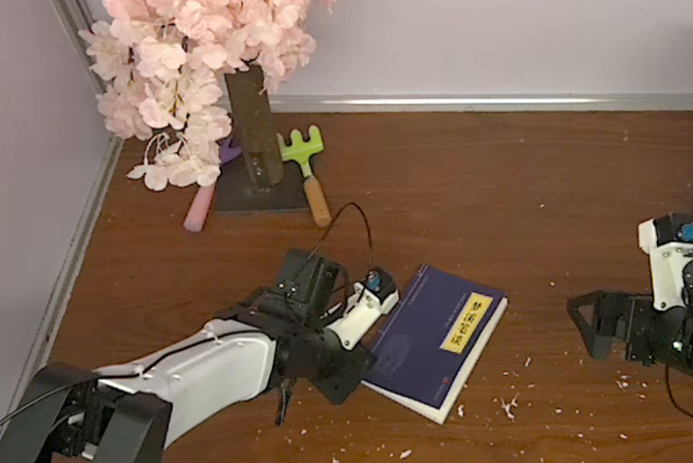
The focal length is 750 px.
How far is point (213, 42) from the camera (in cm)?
71.2
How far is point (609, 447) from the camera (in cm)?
87.9
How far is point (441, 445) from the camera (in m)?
0.880
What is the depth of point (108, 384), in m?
0.499
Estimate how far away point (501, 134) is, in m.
1.194
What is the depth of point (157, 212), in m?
1.108
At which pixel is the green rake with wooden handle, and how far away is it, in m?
(299, 148), 1.164 m
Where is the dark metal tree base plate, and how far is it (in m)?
(244, 184), 1.131 m
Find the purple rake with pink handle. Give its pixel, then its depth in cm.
(197, 215), 108.1 cm
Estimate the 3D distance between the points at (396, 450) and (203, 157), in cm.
40.6
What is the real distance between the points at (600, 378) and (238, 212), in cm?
56.2
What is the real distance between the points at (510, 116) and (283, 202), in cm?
39.1
